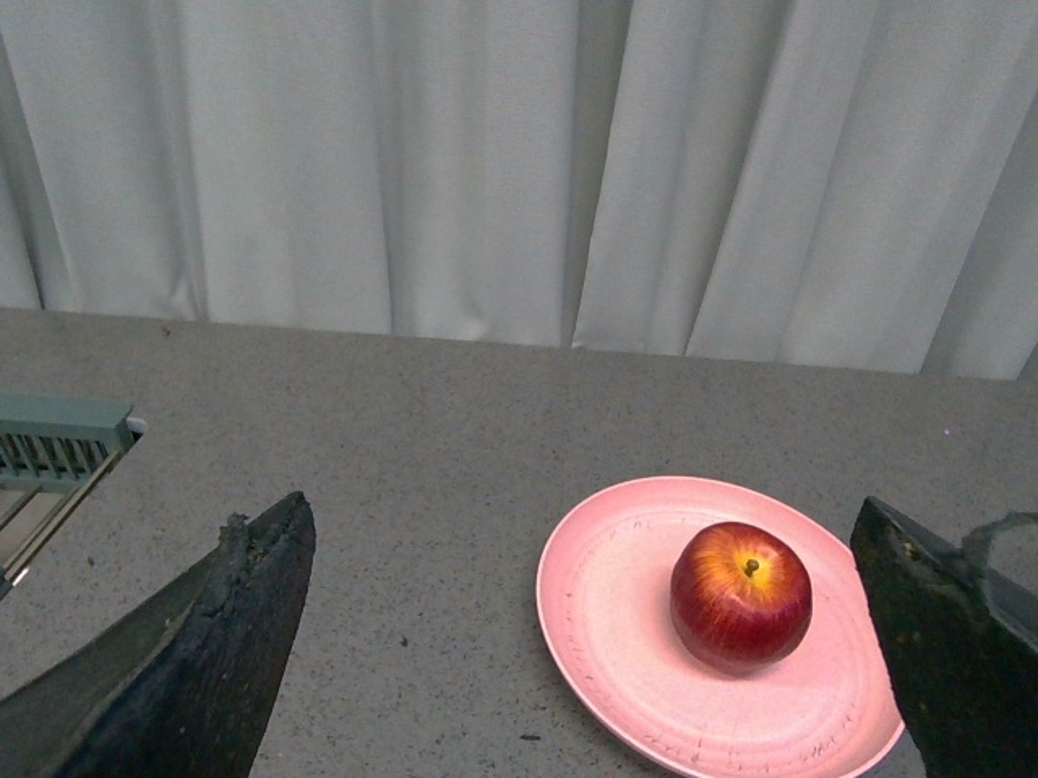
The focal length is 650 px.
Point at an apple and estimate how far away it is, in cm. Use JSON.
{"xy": [740, 584], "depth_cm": 35.9}
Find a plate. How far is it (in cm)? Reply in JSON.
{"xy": [816, 717], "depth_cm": 36.6}
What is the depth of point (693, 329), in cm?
71.3
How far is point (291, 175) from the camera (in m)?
0.63
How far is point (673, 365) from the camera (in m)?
0.70
